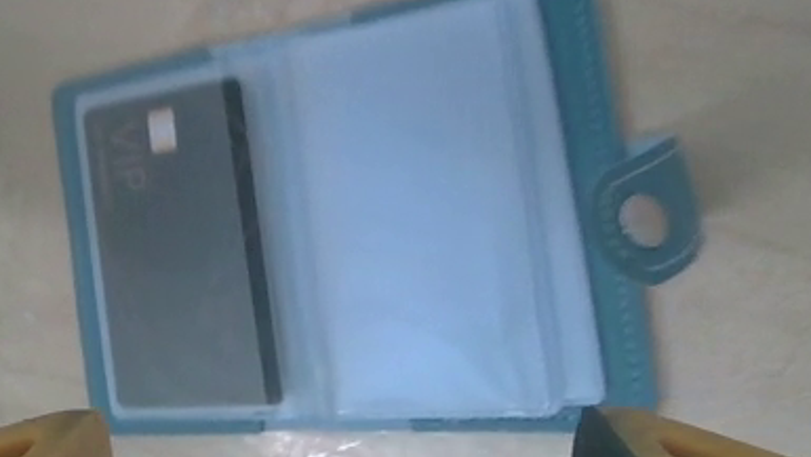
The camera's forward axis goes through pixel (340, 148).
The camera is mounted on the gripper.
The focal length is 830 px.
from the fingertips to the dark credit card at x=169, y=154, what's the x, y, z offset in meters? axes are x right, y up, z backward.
(-0.048, 0.032, -0.136)

